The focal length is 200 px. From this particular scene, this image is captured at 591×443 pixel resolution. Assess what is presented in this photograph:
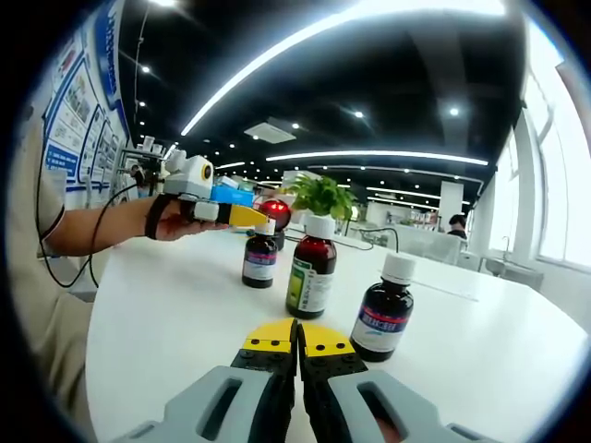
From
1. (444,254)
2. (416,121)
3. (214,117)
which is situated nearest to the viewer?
(444,254)

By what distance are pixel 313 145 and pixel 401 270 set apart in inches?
192.92

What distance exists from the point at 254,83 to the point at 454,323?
360.3cm

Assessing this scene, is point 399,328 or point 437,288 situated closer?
point 399,328

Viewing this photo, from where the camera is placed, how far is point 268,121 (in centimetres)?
364.1

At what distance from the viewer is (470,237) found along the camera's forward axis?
3.930m

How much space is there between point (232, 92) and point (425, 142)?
150.10 inches

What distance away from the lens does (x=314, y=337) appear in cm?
8.4

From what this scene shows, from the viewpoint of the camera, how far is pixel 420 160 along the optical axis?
379.5 centimetres

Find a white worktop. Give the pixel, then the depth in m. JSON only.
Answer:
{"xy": [166, 314], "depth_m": 0.146}

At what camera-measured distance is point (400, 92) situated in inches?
81.40

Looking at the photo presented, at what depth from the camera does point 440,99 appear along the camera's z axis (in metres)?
1.820

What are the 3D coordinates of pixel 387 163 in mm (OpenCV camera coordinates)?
(2157, -1651, 4521)

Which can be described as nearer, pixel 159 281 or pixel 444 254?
pixel 159 281

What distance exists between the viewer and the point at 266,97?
2919 mm

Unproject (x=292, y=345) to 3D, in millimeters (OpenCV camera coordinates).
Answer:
(-5, 52, 74)

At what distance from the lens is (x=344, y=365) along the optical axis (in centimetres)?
6.1

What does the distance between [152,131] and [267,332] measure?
6.888 m

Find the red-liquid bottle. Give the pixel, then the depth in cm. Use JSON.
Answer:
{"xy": [311, 266], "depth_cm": 19.9}
